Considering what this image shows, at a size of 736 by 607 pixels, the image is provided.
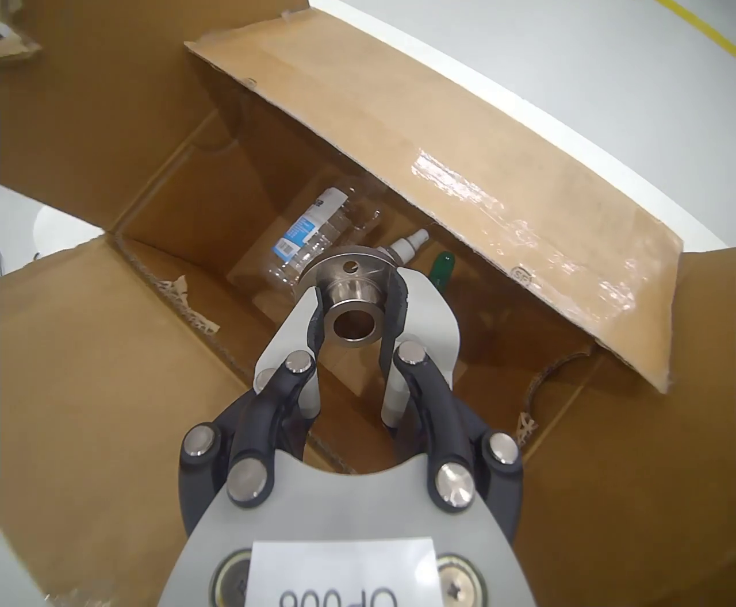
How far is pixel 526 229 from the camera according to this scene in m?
0.134

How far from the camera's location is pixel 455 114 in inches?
6.37

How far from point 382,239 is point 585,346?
0.228 m

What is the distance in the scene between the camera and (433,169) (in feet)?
0.460

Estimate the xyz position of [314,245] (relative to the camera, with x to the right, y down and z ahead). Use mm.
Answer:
(-44, -47, 275)

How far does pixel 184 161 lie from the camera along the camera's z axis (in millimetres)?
208

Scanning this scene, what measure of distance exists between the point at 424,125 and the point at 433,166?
3.2 cm

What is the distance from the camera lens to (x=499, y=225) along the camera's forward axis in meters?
0.132

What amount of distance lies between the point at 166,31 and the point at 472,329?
1.167 feet

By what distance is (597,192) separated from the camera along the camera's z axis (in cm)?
15.2

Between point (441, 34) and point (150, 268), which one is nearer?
point (150, 268)

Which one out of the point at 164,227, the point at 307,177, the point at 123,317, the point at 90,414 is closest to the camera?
the point at 90,414

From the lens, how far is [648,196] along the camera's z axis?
32.2cm

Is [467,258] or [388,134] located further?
[467,258]

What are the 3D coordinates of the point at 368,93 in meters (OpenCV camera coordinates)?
(0.006, -0.118, 0.158)

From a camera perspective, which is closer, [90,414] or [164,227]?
[90,414]

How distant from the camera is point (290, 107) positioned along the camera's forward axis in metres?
0.143

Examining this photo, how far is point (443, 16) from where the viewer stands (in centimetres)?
39.6

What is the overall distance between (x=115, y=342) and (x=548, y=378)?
10.42 inches

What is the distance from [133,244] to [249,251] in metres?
0.138

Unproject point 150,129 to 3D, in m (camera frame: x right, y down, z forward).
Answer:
(-0.139, -0.109, 0.175)

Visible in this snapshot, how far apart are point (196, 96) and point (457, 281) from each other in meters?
0.302

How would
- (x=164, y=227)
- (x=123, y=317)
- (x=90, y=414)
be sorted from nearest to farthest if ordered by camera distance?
1. (x=90, y=414)
2. (x=123, y=317)
3. (x=164, y=227)
